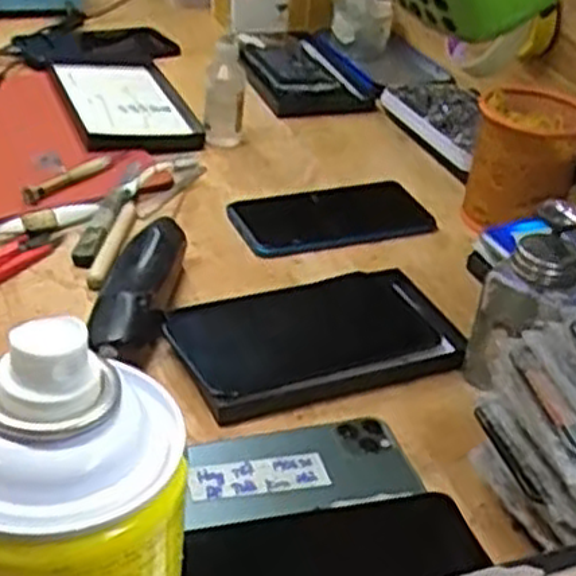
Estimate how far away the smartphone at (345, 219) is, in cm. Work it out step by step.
Opposite edges: (237, 231), (422, 206)
Actual span across the view: about 14.7 cm
Apparent span = sqrt((422 - 237)^2 + (231 - 206)^2) = 187 px
Focal length: about 920 px
Depth = focal length * actual span / apparent span = 920 * 14.7 / 187 = 72.3 cm
